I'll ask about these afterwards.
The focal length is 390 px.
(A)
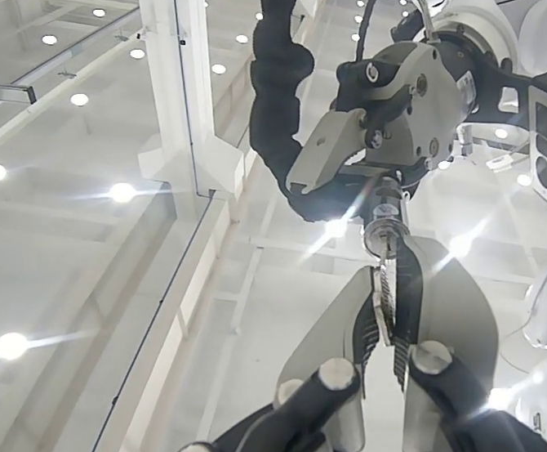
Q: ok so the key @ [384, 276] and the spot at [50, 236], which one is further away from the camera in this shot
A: The spot at [50, 236].
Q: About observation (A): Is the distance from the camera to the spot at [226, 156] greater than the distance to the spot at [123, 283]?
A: Yes.
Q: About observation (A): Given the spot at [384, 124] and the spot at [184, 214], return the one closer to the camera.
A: The spot at [384, 124].
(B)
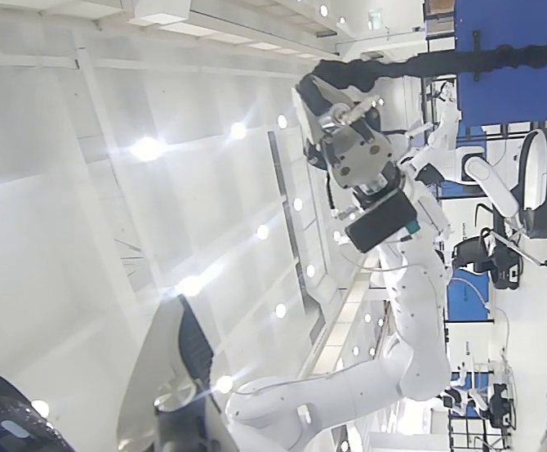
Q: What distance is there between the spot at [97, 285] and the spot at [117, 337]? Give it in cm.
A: Approximately 52 cm.
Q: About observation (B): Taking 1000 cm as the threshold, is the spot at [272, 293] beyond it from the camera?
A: No.
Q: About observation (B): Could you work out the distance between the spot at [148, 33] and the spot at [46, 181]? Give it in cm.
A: Approximately 209 cm.
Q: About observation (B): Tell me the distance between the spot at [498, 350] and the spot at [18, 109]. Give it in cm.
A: Approximately 537 cm.
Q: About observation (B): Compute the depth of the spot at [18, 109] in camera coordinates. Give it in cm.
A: Approximately 358 cm.
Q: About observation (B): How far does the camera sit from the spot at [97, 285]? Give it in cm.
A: Approximately 388 cm.
